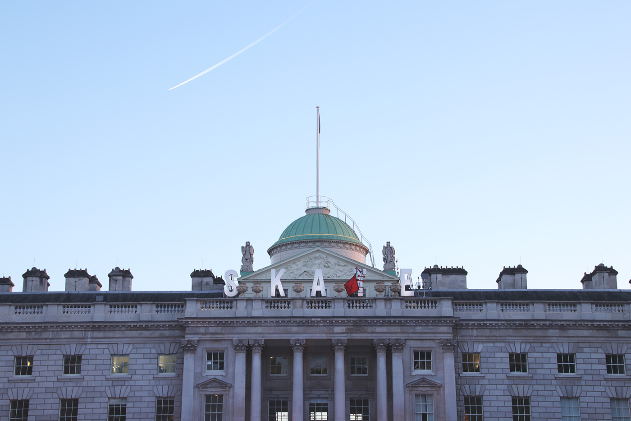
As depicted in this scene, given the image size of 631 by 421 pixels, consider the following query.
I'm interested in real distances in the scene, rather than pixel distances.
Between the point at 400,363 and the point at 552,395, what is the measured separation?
1213 centimetres

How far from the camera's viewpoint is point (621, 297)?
6731 cm

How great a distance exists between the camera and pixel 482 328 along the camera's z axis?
62.1m

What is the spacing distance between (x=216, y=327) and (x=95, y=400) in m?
11.0

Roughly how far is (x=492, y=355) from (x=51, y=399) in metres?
34.6

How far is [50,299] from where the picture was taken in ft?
224

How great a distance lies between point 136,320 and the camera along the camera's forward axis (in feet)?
205

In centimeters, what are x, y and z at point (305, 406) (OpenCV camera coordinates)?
(-80, 1552, 6216)

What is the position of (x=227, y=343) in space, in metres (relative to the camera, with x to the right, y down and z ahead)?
(-6.80, 10.23, 60.62)

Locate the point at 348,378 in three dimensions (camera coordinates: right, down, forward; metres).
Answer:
(2.65, 13.45, 62.81)

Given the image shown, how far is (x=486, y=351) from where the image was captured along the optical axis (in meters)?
61.7

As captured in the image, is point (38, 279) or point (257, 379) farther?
point (38, 279)

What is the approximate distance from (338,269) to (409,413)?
17290 mm

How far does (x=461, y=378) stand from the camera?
61.1 metres

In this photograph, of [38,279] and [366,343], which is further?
[38,279]

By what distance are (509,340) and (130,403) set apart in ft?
98.5

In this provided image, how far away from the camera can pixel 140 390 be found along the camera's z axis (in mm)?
61156

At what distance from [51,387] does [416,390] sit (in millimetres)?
28313

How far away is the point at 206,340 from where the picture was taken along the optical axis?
60594 millimetres

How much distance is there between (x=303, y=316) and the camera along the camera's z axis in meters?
60.7
